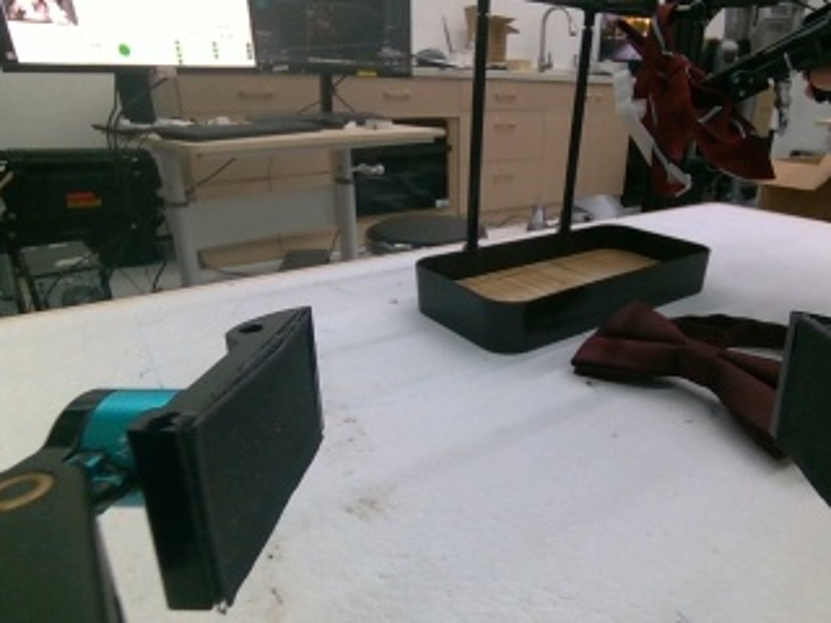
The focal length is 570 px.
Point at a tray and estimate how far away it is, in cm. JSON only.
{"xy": [520, 273], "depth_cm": 40.3}
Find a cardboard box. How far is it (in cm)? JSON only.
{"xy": [829, 188], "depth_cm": 208.2}
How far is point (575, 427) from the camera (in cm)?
24.1
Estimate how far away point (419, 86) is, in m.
2.706
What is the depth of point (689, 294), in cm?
39.4
